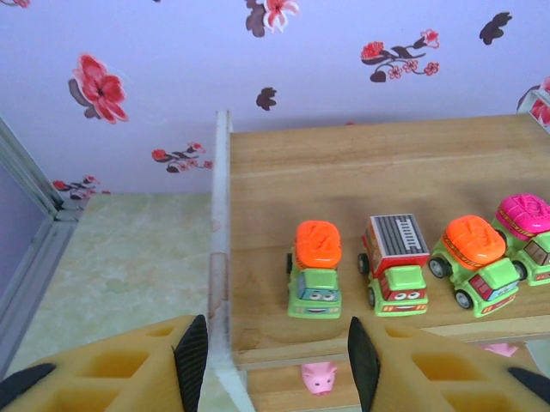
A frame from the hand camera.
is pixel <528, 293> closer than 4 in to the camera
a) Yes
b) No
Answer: b) No
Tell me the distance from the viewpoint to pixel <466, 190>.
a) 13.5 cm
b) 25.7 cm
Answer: b) 25.7 cm
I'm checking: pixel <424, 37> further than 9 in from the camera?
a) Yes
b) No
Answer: a) Yes
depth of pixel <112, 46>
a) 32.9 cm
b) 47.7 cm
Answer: b) 47.7 cm
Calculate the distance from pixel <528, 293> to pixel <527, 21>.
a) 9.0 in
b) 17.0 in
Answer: b) 17.0 in
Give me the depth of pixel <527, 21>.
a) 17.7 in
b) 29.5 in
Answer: a) 17.7 in
